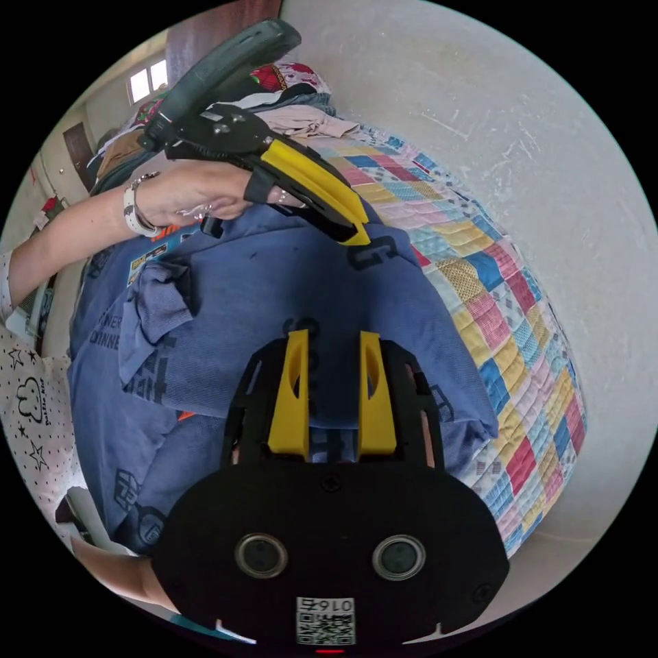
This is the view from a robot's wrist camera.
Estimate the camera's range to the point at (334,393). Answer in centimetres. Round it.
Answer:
16
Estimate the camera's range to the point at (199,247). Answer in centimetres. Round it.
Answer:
21
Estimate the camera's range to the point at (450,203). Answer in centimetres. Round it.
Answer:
33
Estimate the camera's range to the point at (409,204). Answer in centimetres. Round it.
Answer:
30
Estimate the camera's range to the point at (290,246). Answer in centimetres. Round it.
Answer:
21
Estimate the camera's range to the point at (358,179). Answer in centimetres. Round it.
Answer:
32
